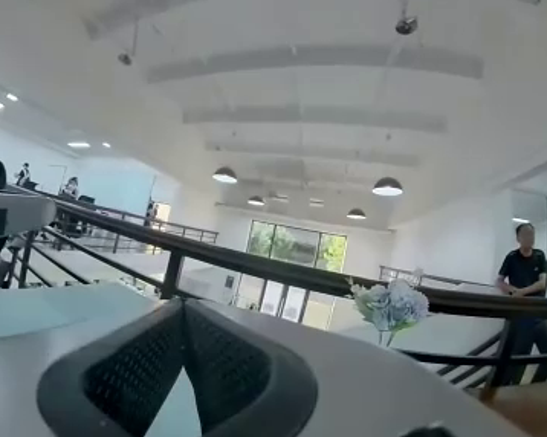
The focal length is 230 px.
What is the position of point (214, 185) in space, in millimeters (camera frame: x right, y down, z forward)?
(-1572, -893, 6141)

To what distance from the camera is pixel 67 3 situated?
1.383 meters

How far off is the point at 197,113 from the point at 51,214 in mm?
4913

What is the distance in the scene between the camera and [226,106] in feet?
13.479

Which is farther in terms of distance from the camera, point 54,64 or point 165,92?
point 165,92

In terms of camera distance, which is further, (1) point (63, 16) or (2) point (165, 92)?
(2) point (165, 92)

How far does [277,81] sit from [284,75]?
183mm

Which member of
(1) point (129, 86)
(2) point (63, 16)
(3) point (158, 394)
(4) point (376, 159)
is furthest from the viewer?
(4) point (376, 159)

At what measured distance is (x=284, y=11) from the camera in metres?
2.183

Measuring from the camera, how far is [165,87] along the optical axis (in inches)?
138.21

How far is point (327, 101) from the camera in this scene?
377.2cm

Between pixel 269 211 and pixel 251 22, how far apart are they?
4885 millimetres

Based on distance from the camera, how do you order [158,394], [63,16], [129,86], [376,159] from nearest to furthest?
[158,394]
[63,16]
[129,86]
[376,159]

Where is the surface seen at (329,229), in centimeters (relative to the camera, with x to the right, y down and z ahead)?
(149.1, 31.1, 649.3)

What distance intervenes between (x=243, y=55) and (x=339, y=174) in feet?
12.332

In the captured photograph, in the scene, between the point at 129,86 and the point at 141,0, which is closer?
the point at 141,0

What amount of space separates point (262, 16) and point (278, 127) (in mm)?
2362

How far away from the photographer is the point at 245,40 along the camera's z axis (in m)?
2.629

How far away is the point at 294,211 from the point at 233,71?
421.4 cm

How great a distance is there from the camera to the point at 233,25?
2355mm

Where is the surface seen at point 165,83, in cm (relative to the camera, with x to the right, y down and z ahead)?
(-179.3, -244.7, 337.3)

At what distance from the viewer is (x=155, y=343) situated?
0.078m

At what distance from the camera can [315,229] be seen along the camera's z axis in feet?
21.434
